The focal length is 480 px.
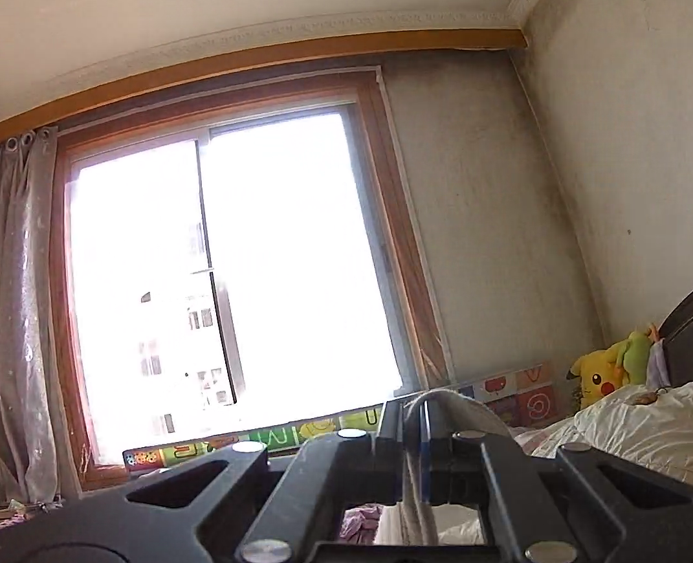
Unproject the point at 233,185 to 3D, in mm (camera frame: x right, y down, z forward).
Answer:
(-473, -398, 1947)

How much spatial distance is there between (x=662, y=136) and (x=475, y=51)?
1133 millimetres

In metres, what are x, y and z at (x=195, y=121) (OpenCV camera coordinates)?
(-0.671, -0.691, 1.949)

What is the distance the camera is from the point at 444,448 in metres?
0.101

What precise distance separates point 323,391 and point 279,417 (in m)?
0.201

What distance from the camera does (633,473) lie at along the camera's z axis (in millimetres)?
73

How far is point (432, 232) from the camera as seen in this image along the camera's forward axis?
6.129ft

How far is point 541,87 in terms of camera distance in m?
1.891

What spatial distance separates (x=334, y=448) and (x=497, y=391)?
1.732 metres

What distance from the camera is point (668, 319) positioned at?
1326 millimetres

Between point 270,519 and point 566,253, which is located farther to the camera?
point 566,253

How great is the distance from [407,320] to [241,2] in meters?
1.411

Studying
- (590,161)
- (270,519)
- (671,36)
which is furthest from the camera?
(590,161)

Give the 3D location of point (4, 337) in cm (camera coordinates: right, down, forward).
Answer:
(-136.2, 19.9, 153.8)

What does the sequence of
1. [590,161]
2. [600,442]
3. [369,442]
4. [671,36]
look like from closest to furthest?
[369,442], [600,442], [671,36], [590,161]

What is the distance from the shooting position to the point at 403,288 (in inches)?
71.67

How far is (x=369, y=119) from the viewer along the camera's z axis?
6.510 ft

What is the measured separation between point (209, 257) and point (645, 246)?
163.6 centimetres

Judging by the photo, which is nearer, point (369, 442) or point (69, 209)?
point (369, 442)

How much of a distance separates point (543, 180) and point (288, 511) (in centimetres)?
213.2

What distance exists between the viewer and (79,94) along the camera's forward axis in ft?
5.761

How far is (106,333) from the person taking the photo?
1767mm

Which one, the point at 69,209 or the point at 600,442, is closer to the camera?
the point at 600,442
